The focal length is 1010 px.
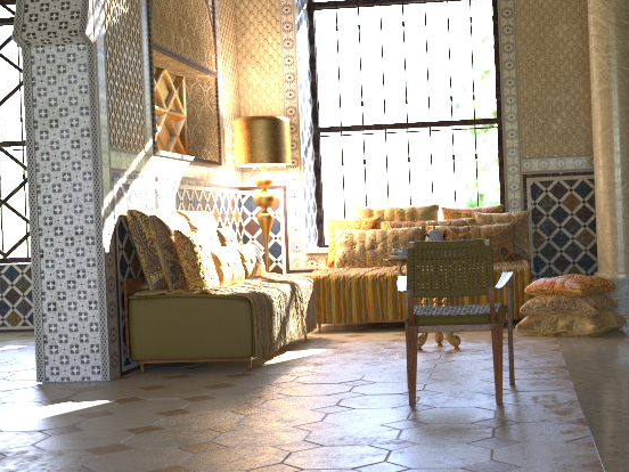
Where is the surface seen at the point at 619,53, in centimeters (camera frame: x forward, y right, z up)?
(1241, 383, 230)

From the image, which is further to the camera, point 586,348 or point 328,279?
point 328,279

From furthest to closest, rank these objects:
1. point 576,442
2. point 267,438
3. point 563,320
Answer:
point 563,320 → point 267,438 → point 576,442

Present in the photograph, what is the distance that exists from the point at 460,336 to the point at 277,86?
187 inches

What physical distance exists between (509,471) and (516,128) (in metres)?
8.88

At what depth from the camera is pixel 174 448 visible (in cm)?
638

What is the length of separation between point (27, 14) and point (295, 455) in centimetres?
538

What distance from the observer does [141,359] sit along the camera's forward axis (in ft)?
32.2

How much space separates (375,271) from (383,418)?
5.96 meters

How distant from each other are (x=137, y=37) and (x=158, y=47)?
1.87 ft

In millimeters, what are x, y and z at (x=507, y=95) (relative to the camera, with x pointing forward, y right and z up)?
(13592, 2632, 1919)

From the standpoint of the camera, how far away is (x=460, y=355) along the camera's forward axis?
32.9 ft

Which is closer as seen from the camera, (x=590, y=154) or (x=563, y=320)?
(x=563, y=320)

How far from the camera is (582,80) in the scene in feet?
44.0

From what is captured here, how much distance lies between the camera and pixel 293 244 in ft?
46.6

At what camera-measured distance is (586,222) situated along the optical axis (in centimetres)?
1342

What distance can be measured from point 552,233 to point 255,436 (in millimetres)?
7891

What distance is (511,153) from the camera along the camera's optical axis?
1360cm

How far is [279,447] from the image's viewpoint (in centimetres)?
624

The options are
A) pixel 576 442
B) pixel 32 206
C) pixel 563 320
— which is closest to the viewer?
pixel 576 442

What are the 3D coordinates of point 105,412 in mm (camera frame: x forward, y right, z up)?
(7855, -1585, -1343)

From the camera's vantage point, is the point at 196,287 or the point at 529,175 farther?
the point at 529,175

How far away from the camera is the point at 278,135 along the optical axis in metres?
13.2
